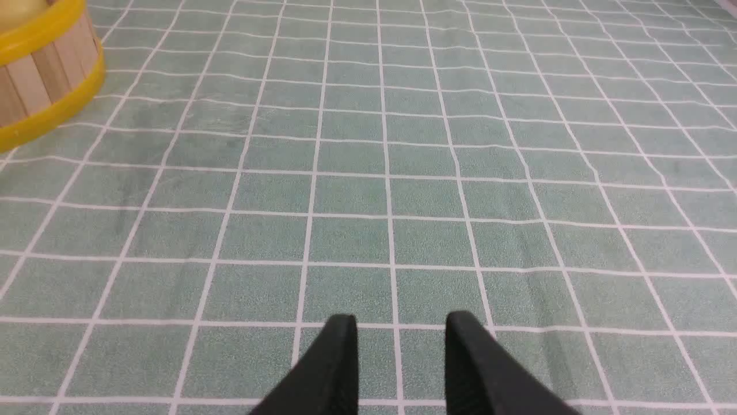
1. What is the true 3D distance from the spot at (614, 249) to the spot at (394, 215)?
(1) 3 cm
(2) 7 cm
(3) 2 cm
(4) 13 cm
(4) 13 cm
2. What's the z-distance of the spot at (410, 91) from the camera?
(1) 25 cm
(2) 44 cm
(2) 44 cm
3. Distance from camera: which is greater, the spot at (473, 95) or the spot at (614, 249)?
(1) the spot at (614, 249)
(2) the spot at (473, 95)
(2) the spot at (473, 95)
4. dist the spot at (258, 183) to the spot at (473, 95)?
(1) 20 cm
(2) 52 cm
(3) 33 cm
(1) 20 cm
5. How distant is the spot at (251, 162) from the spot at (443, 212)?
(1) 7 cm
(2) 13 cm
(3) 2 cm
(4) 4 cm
(2) 13 cm
